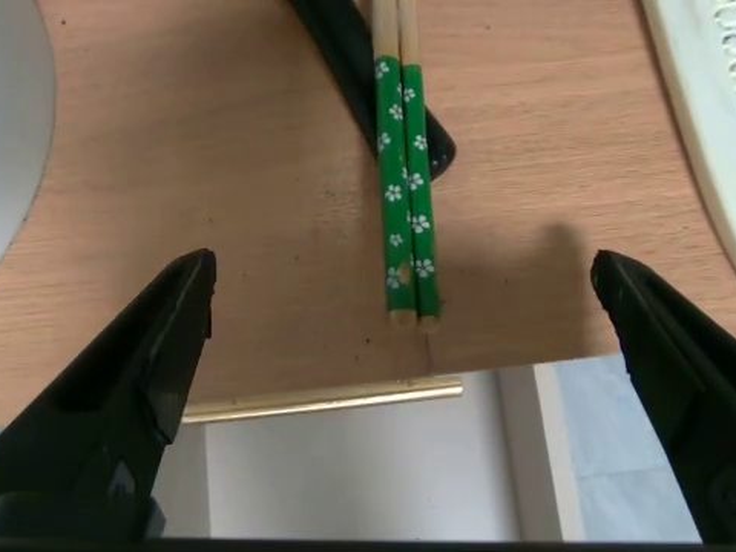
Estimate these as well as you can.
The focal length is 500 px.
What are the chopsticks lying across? A black handle
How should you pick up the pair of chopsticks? Close your gripper gently around both sticks together so that neither one slips or rolls away.
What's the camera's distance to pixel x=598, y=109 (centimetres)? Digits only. 15.5
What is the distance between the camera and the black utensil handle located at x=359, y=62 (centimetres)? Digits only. 15.4
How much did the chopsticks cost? I can't tell what they cost from a photo.
